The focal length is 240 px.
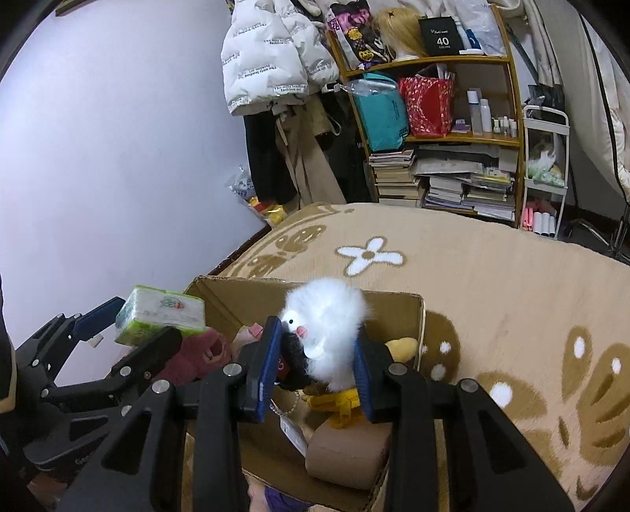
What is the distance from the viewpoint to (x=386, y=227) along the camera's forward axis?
0.424m

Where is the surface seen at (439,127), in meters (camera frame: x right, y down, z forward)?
(0.479, -0.514, 0.742)

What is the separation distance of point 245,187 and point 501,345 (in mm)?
1149

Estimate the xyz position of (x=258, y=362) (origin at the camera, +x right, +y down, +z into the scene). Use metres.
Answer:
(-0.020, 0.036, 0.080)

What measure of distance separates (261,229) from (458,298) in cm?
125.7

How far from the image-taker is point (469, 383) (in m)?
0.061

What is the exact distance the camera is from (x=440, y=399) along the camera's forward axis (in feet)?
0.203

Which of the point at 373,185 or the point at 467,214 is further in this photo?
the point at 373,185

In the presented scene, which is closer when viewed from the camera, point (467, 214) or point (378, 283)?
point (378, 283)

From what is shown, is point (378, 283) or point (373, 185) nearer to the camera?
point (378, 283)

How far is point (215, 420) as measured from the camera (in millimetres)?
51

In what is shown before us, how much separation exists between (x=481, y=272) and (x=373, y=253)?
170mm

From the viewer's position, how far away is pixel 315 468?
0.119m

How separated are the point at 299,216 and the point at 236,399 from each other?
562 millimetres

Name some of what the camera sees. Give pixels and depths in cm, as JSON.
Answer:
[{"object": "beige rug", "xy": [492, 284], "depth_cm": 25.3}, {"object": "white fluffy toy", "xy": [327, 319], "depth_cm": 10.8}]

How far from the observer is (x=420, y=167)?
0.912 metres

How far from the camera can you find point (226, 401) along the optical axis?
0.194 feet

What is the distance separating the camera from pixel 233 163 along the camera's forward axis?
3.766 feet
